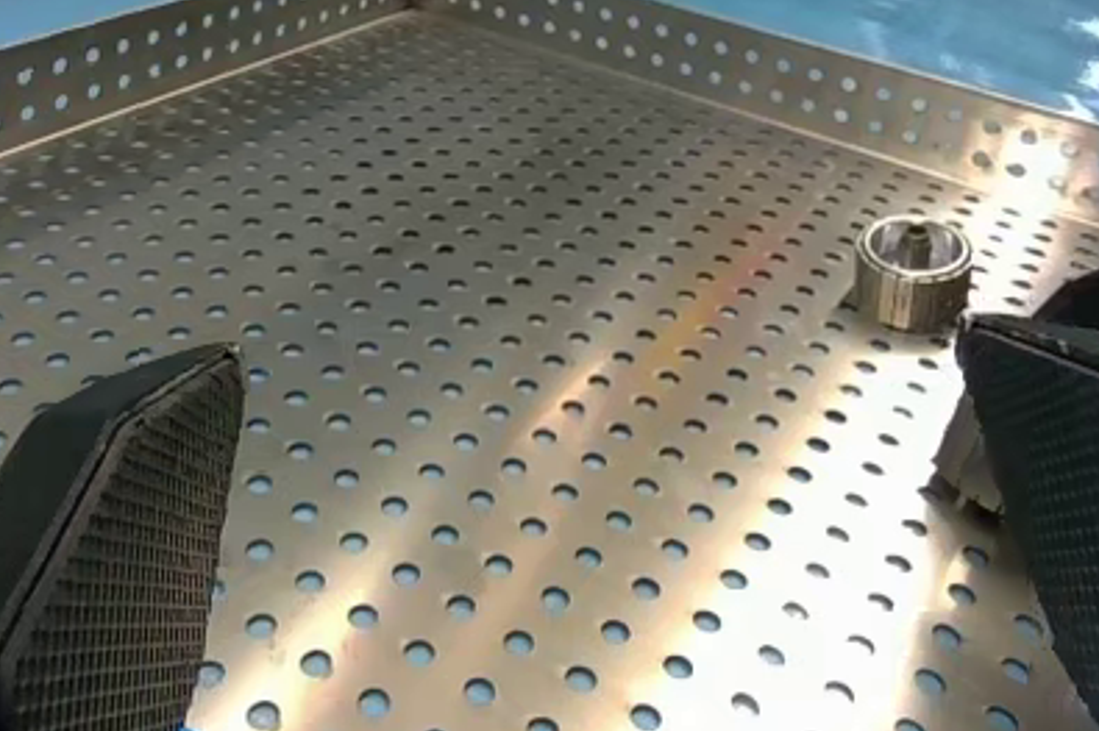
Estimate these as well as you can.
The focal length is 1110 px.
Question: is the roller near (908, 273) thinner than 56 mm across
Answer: Yes

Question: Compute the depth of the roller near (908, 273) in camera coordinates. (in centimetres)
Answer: About 33.2 cm

